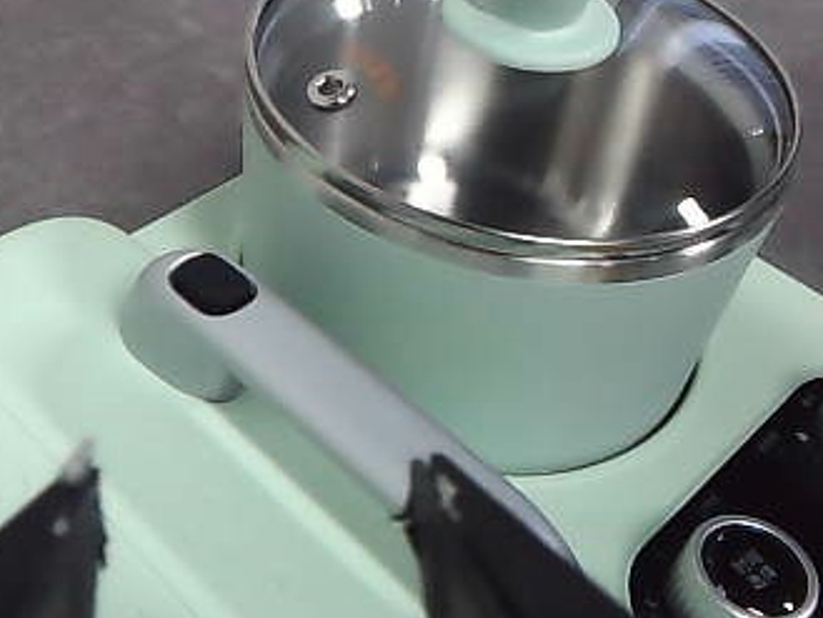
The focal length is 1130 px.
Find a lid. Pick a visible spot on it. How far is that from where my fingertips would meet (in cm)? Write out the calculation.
Where the fingertips would meet: pixel (270, 497), depth ≈ 12.3 cm
Lid: pixel (519, 71), depth ≈ 30.9 cm
Ahead = object depth − fingertip depth = 30.9 − 12.3 = 18.6 cm
Right of the fingertips ≈ 6.9 cm
Down from the fingertips ≈ -7.1 cm
Distance = √(ahead² + right² + down²) = √(18.6² + 6.9² + (-7.1)²) = 21.1 cm
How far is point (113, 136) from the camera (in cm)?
52.8
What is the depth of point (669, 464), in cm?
33.2
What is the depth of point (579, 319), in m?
0.283
